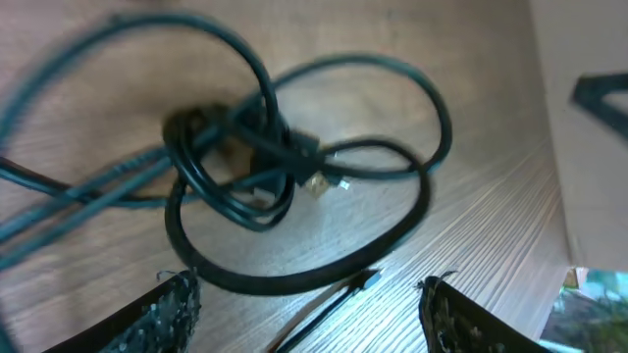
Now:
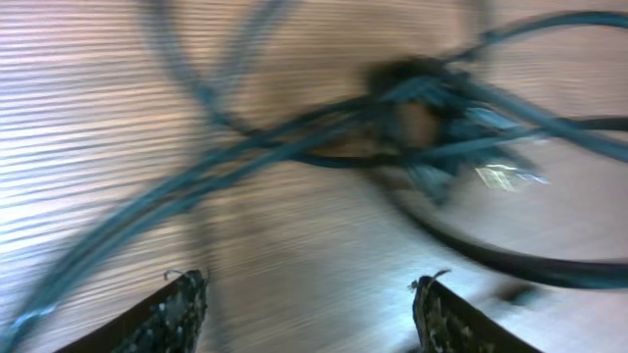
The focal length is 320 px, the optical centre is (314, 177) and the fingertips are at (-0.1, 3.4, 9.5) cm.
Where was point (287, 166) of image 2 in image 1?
[110, 211]
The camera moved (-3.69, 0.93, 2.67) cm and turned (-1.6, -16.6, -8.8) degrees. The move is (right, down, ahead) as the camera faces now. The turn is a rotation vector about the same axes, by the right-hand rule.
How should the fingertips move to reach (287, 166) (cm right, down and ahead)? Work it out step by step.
In image 1: (110, 211)
Lens distortion: small
Corrected for the turn = (110, 211) rotated by (1.6, 16.6, 8.8) degrees = (221, 177)
Parallax in x = 221 - 287 = -66 px
Pixels from centre = 221 - 314 = -93 px
Depth = (focal length · move right - pixels from centre · move ahead) / parallax = (320 · (-3.69) - (-93) · 2.67) / (-66) = (-1180.8 - (-248.31)) / (-66) = -932.49 / (-66) = 14.1 cm
Right of the camera = (x - centre x) · depth / focal length = (287 - 314) · 14.1 / 320 = -1.2 cm
Down from the camera = (y - centre y) · depth / focal length = (166 - 177) · 14.1 / 320 = -0.5 cm
Offset = (right, down, depth) - fingertips = (-1.2, -0.5, 14.1) - (-0.1, 3.4, 9.5) = (-1.1, -3.9, 4.6) cm
Is that point where the fingertips would close? no
